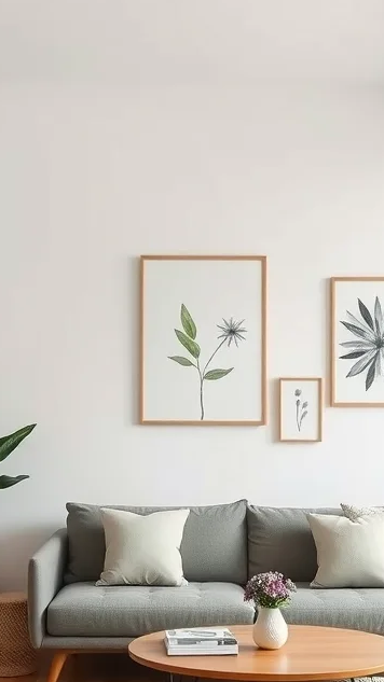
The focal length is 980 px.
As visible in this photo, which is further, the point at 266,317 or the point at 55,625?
the point at 266,317

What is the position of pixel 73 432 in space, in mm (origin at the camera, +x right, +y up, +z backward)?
(-645, -502, -5355)

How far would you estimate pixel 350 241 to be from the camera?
545cm

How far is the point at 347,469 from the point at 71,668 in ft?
5.93

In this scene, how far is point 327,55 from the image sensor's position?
5.02 m

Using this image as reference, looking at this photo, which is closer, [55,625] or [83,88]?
[55,625]

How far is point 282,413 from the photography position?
5.37 m

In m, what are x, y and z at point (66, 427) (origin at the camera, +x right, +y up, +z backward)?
(-0.69, -0.47, -5.35)

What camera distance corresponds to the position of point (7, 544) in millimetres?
5328

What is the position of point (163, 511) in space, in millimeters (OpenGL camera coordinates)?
(-146, -873, -4994)

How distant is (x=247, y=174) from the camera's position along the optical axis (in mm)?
5481

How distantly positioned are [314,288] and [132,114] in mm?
1395

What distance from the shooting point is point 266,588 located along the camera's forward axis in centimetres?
360

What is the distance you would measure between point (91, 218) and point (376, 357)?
175cm

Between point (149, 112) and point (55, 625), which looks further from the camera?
point (149, 112)

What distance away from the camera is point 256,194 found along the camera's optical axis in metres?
5.47

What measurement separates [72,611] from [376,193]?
2.80 m

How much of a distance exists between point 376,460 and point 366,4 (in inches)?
93.7

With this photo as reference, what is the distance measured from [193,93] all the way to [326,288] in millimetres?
1312

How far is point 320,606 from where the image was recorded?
172 inches

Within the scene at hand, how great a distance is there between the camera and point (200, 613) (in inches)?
171
